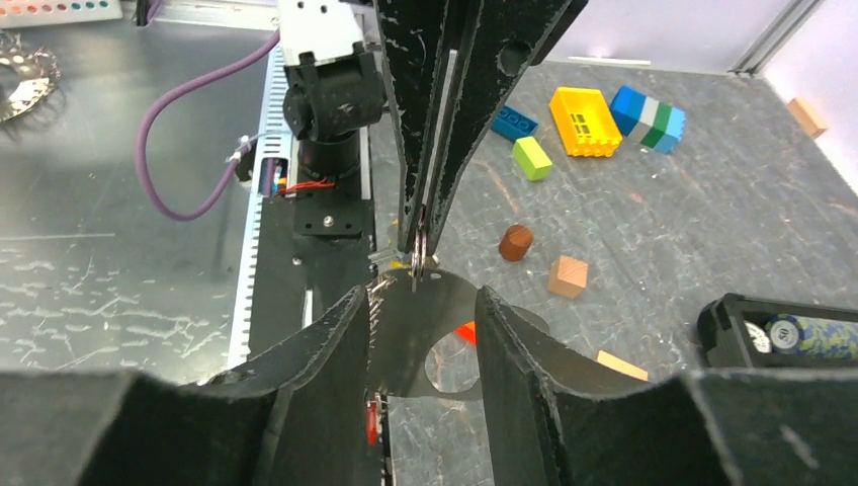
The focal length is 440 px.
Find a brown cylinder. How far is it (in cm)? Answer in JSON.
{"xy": [516, 240], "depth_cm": 45.1}
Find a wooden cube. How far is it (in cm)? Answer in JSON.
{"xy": [567, 277], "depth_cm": 43.8}
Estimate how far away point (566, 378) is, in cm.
7.3
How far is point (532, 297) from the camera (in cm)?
45.2
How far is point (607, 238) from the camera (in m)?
0.51
